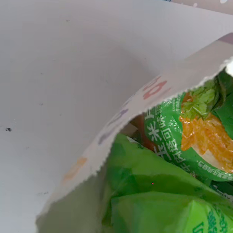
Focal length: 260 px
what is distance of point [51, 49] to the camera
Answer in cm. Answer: 40.4 cm
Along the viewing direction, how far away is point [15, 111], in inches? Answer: 14.0 in
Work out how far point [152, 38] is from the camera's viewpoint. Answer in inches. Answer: 17.9 in
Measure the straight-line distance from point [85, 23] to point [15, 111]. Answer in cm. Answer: 17.6 cm
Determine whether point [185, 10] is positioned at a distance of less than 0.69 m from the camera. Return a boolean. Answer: true
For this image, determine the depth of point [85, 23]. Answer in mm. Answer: 436 mm
